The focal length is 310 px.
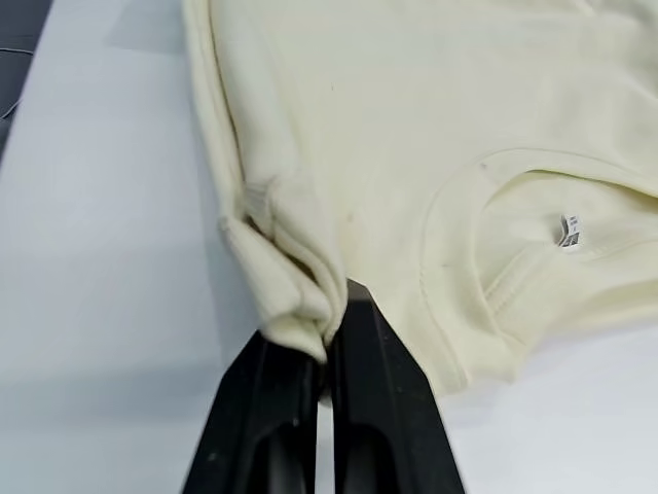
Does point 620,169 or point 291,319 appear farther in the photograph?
point 620,169

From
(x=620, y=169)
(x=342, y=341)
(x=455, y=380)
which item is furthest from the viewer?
(x=620, y=169)

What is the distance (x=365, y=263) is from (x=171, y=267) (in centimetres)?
7.3

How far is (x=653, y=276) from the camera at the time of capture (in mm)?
122

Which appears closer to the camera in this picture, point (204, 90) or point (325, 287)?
point (325, 287)

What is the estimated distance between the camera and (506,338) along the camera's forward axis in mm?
110

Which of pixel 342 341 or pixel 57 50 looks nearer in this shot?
pixel 342 341

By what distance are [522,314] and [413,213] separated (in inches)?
2.10

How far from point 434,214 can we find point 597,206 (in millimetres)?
81

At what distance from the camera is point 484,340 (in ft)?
0.356

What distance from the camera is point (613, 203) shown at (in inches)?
5.55

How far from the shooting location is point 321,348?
0.210 feet

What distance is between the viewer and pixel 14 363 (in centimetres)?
10.4

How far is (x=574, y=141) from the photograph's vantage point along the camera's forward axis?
151 mm

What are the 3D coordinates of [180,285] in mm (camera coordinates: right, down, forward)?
(-54, 8, 115)

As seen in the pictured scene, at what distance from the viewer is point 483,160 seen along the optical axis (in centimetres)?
13.8

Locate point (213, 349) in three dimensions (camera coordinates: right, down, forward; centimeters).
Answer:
(-4.0, 3.0, 10.8)

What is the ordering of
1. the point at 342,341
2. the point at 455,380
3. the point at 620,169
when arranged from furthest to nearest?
the point at 620,169, the point at 455,380, the point at 342,341

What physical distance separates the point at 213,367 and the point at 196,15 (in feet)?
0.497

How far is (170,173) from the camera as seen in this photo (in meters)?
0.130

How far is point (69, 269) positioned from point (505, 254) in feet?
0.532

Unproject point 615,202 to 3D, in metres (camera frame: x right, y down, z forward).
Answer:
(0.131, -0.028, 0.142)
